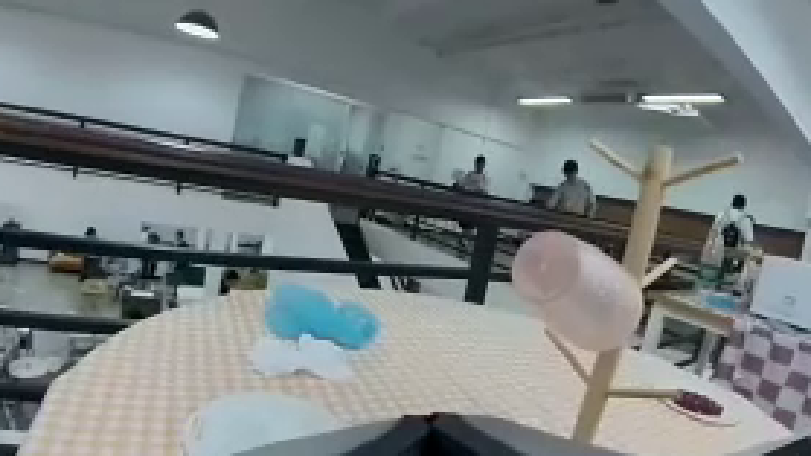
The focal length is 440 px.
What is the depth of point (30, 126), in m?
0.696
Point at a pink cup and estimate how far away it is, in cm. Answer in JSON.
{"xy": [577, 288], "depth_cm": 28.5}
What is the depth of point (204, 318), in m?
0.609
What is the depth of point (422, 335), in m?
0.760
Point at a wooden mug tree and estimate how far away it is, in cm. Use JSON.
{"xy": [655, 181], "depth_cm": 35.1}
